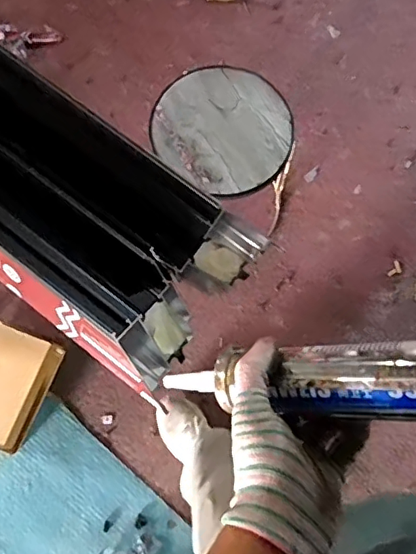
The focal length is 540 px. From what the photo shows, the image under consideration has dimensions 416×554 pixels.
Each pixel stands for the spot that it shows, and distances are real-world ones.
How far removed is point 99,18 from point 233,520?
1.765 m

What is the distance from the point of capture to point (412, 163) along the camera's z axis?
1.589 metres

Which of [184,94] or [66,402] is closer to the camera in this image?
[184,94]

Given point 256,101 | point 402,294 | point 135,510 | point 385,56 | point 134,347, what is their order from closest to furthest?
point 134,347 < point 256,101 < point 135,510 < point 402,294 < point 385,56

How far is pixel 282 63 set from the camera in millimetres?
1612

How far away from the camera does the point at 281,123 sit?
1.100 meters

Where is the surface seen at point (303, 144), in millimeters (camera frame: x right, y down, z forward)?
(281, -388, 1577)

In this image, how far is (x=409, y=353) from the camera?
0.358 m

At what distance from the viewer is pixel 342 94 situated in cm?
163.1

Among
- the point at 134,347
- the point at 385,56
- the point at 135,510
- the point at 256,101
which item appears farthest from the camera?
the point at 385,56

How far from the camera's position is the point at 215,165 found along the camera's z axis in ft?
3.522

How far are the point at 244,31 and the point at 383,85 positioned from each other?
0.471 metres

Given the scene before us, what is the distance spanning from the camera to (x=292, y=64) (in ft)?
5.345

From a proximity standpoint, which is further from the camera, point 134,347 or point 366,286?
point 366,286

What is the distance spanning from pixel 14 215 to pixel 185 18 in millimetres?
1383

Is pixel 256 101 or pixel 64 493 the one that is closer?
pixel 256 101

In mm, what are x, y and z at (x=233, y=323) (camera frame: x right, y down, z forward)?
(70, 124, 1478)

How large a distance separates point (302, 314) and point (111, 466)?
62.3 cm

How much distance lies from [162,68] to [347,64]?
0.578 metres

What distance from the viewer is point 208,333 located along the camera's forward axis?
1475mm

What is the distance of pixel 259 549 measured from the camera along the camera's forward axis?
0.334 metres

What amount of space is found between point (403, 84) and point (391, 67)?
0.065m

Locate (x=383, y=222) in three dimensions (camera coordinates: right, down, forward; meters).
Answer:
(0.502, -0.157, 1.543)
